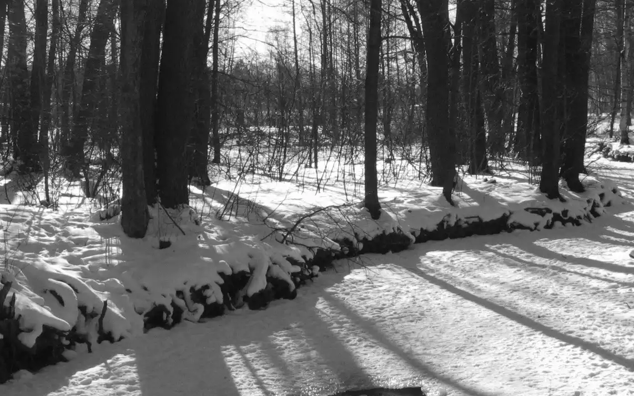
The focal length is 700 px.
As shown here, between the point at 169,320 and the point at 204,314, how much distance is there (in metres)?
0.49

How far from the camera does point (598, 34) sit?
918 inches

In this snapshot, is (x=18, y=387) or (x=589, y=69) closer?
(x=18, y=387)

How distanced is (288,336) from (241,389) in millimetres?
1288

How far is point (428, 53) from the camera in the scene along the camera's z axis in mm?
11826

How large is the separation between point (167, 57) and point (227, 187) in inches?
121

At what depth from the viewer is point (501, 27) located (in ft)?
61.8

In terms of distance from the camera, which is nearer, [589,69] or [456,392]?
[456,392]

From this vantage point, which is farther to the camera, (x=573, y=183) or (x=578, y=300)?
(x=573, y=183)

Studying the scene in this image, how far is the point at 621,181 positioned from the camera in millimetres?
18111

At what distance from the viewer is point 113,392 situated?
541 centimetres

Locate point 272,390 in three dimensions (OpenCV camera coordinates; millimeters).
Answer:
(-344, 1530, 5664)

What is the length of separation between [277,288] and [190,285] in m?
1.24

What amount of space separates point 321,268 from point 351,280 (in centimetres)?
58

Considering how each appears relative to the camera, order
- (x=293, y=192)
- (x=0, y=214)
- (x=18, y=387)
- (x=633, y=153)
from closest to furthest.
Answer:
(x=18, y=387) < (x=0, y=214) < (x=293, y=192) < (x=633, y=153)

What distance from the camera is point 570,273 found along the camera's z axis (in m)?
9.05

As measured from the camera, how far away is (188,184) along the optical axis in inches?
363

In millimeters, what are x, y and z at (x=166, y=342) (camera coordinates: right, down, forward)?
(-1357, 1315, 6547)

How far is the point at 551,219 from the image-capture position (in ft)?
40.9

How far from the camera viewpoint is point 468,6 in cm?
1234

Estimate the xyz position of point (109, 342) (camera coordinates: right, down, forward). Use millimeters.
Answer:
(-1824, 1274, 6387)

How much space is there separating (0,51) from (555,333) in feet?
36.4

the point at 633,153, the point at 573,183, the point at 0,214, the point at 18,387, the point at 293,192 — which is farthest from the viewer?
the point at 633,153
